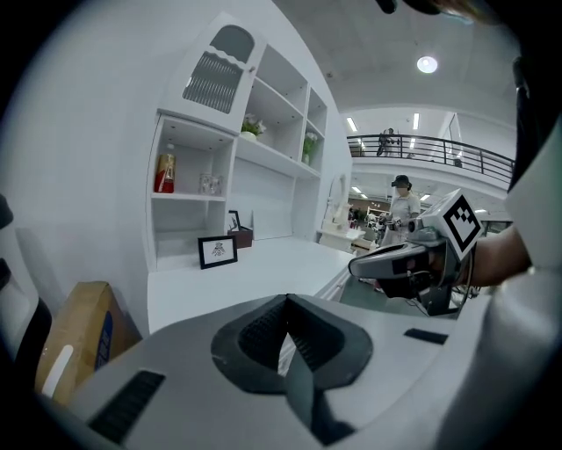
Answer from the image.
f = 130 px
Query: farther from camera: the surface at (x=258, y=146) than the surface at (x=176, y=319)?
(A) No (B) Yes
Result: B
Query: I want to know how far the surface at (x=346, y=124) is from the camera.
(A) 3.76 m (B) 1.79 m
Result: A
Query: depth of the surface at (x=184, y=119)
(A) 0.42 m (B) 0.29 m
Result: B
Query: Work out whether the surface at (x=394, y=173) or the surface at (x=181, y=284) is the more distant one.
(A) the surface at (x=181, y=284) (B) the surface at (x=394, y=173)
Result: B
Query: Range to the surface at (x=279, y=137)?
(A) 0.42 m (B) 0.81 m
Result: B
Query: Find the distance between the surface at (x=394, y=173) and the surface at (x=346, y=124).
(A) 11.85 m (B) 2.46 m (C) 26.03 m (D) 5.40 m
Result: B
